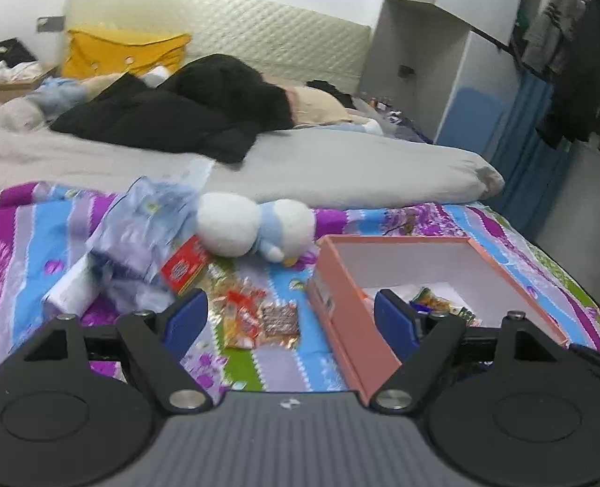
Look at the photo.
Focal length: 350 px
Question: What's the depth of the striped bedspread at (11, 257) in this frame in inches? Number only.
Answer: 17.4

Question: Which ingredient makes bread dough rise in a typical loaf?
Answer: Yeast

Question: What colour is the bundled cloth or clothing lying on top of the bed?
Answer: The large bundle on the bed is black.

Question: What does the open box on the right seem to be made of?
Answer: It seems to be made of cardboard.

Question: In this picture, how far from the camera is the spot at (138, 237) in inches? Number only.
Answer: 19.3

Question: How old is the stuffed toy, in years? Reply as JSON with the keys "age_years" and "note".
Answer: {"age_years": null, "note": "The photo can't show how old the toy is."}

